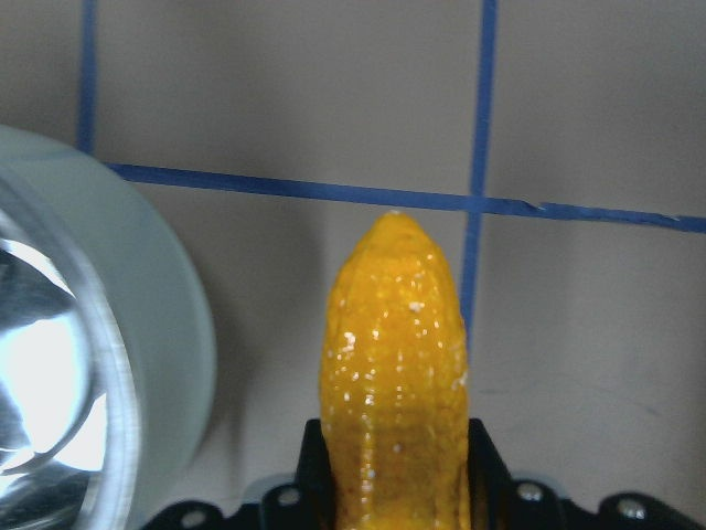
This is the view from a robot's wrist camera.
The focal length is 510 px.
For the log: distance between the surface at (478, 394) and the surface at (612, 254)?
12.7 centimeters or so.

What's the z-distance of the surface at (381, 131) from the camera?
About 32.3 centimeters from the camera.

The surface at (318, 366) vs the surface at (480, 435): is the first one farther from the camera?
yep

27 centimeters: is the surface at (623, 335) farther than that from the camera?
yep

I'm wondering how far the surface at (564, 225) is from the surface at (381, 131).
13.3 centimeters

